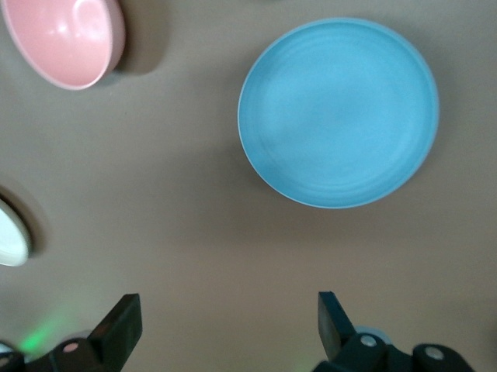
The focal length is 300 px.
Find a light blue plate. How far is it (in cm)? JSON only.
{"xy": [338, 112], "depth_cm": 32.8}
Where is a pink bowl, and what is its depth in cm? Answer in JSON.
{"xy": [66, 39], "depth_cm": 36.5}
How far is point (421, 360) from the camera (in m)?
0.09
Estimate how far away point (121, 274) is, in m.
0.59
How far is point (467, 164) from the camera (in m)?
0.31
